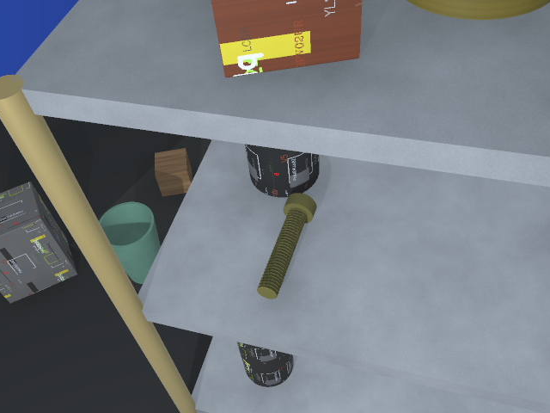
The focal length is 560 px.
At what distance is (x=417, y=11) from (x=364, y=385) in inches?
16.69

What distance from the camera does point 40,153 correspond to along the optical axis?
0.281 m

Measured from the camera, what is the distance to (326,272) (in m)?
0.429

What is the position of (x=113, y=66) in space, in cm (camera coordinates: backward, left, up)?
(-26.0, 7.5, 6.5)

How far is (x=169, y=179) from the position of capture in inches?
30.28

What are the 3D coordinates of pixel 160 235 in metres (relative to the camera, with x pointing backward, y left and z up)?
(-0.751, 0.154, -0.039)

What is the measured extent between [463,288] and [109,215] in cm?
42.0

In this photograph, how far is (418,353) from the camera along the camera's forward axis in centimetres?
38.3

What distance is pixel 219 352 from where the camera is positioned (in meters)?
0.622

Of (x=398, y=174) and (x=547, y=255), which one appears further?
(x=398, y=174)

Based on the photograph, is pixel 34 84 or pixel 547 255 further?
pixel 547 255

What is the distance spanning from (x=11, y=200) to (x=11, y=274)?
9.0 centimetres

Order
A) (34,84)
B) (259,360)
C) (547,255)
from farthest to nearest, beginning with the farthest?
(259,360), (547,255), (34,84)

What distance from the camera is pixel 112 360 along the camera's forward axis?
64.3 cm

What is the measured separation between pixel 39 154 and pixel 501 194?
0.354 metres

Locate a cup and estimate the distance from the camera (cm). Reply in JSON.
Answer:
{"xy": [129, 230], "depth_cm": 69.3}

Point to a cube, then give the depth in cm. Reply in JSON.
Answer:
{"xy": [173, 171], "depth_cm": 76.2}

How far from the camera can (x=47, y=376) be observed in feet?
2.088

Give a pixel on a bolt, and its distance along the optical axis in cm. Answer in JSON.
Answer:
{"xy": [286, 243], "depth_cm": 42.4}

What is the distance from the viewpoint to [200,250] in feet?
1.478

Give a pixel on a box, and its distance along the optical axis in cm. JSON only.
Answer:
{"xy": [15, 242], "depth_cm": 63.6}
